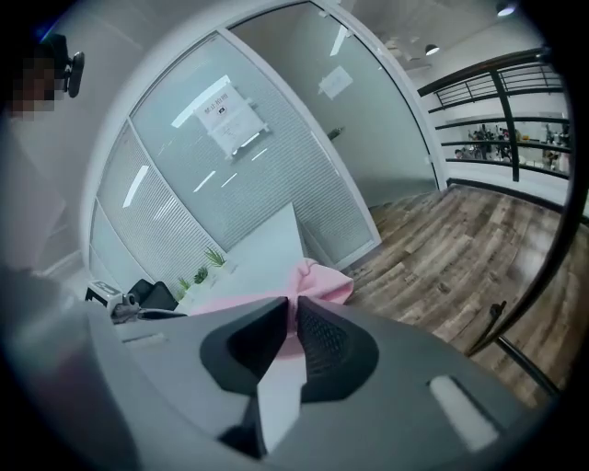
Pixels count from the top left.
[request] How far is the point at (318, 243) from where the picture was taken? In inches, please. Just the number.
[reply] 43.4
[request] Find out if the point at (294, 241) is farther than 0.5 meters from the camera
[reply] nope
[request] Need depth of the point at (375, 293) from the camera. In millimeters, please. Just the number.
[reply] 807
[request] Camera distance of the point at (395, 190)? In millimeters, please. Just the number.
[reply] 1359
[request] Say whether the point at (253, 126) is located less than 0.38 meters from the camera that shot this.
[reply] nope
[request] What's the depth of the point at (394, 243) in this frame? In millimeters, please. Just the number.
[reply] 1022
